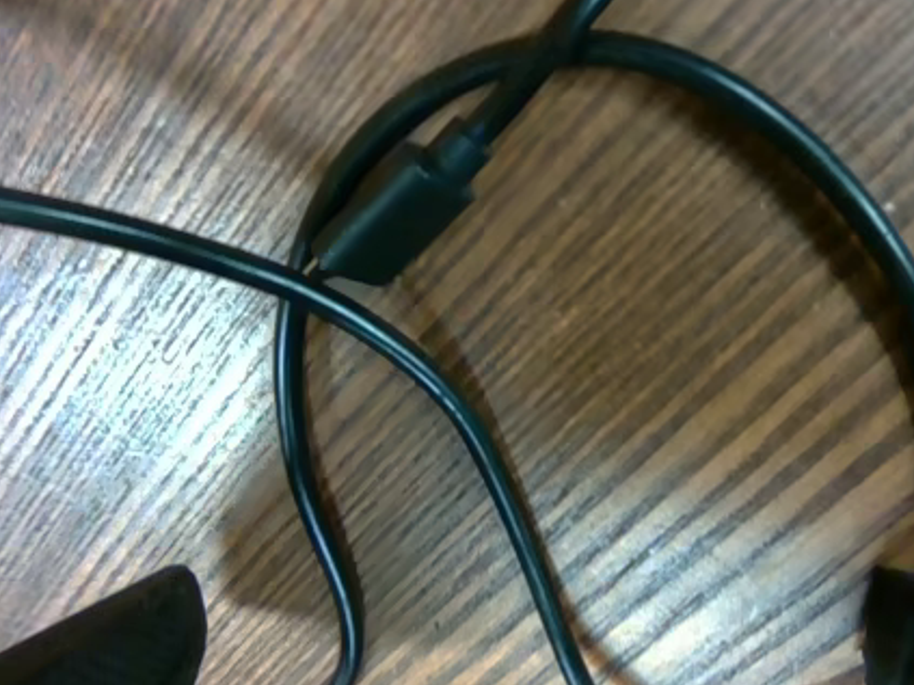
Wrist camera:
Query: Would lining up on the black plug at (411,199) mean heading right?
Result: no
